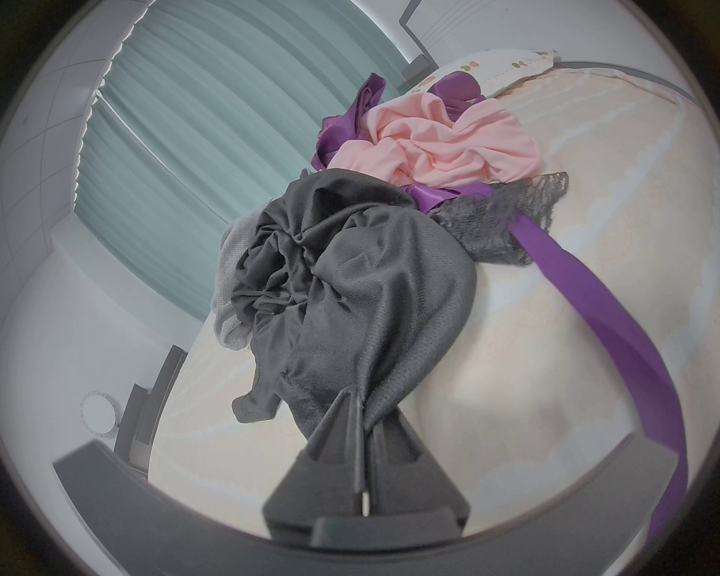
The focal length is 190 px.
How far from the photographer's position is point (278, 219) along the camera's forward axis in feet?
0.748

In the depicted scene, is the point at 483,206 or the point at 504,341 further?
the point at 483,206

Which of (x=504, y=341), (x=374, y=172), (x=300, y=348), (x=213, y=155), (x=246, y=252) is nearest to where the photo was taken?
(x=504, y=341)

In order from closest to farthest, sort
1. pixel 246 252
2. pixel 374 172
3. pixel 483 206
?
pixel 483 206 < pixel 374 172 < pixel 246 252

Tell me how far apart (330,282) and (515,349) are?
12.2cm

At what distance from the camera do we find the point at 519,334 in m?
0.069

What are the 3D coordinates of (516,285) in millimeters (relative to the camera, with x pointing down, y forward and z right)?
(-1, 81, 79)

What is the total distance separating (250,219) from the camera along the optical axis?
0.845 feet

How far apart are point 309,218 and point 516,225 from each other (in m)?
0.166

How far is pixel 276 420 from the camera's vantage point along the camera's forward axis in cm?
13.2

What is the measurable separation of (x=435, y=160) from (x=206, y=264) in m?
2.140

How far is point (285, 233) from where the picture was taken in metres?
0.225

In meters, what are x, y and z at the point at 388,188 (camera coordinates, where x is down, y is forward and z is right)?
(-0.083, 0.148, 0.024)

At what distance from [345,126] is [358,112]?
0.020 m

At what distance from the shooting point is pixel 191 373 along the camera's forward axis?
49.5 cm

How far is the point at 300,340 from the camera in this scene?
0.142 m

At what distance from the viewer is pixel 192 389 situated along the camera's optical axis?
1.237ft

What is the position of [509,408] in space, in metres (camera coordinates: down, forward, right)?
(0.047, 0.057, 0.059)

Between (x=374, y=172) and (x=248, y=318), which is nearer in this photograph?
(x=374, y=172)

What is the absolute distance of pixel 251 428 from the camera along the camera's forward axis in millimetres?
145

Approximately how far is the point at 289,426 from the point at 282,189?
146.4 cm

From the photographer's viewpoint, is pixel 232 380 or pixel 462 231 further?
pixel 232 380

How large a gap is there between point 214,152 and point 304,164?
67.5cm
